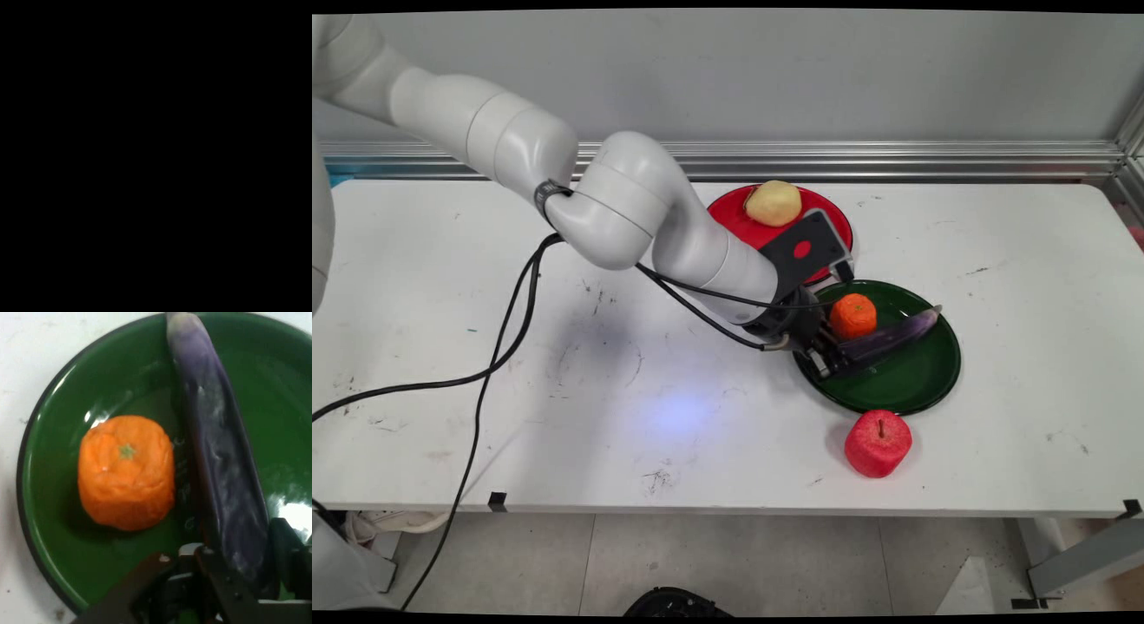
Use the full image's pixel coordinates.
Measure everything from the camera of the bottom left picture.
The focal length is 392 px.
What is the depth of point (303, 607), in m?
0.10
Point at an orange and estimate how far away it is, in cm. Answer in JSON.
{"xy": [126, 472], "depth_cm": 19.8}
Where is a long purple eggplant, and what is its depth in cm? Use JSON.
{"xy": [223, 469], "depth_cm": 18.1}
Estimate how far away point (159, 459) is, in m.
0.20
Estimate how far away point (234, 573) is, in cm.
11.6
